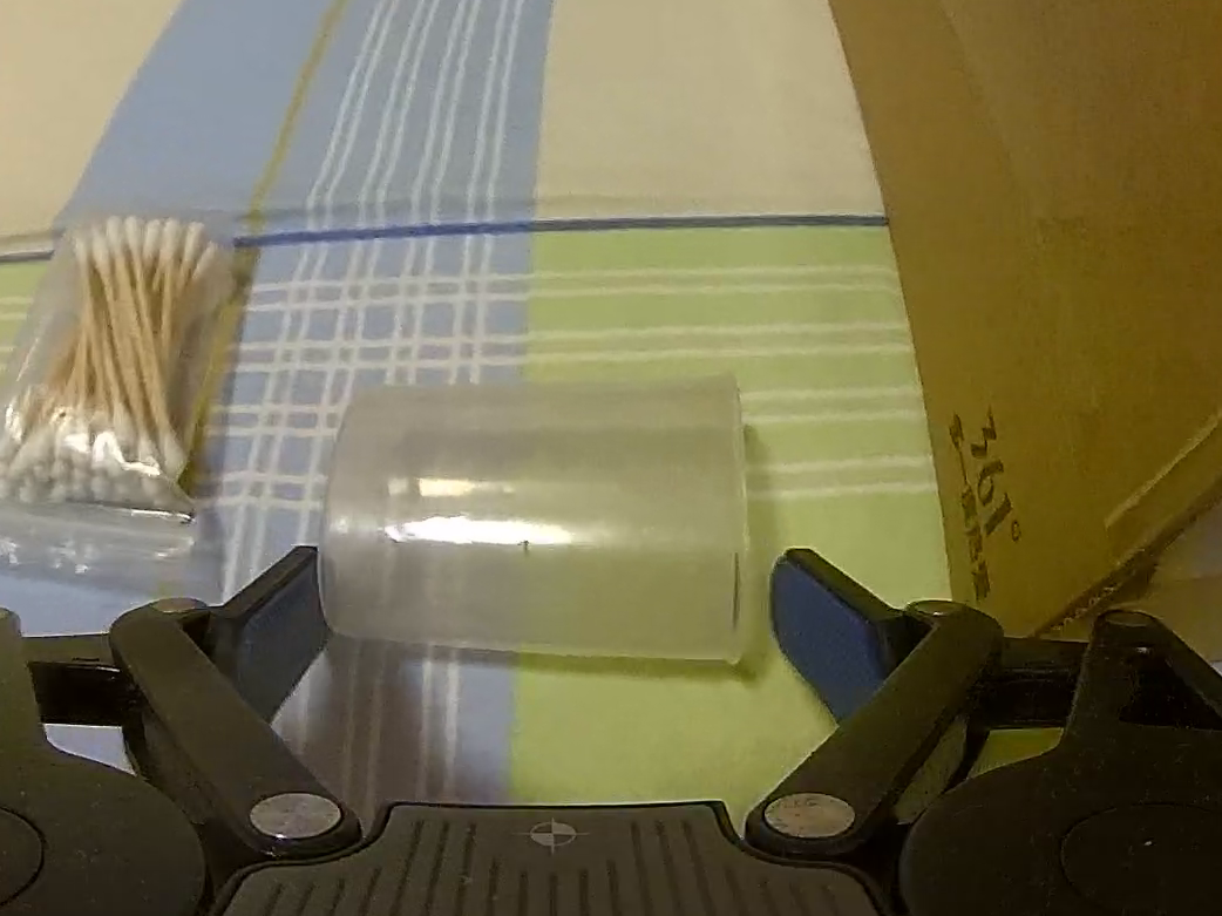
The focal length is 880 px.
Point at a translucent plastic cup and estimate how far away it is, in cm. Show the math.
Pixel: (510, 517)
Opposite edges: (324, 530), (744, 519)
Apparent span = sqrt((744 - 324)^2 + (530 - 519)^2) = 420 px
Real span: about 6.3 cm
Depth = focal length * real span / apparent span = 880 * 6.3 / 420 = 13.2 cm
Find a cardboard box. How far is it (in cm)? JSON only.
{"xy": [1162, 226], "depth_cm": 8.1}
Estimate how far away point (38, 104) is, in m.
0.273
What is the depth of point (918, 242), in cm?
18.1
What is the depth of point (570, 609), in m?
0.127
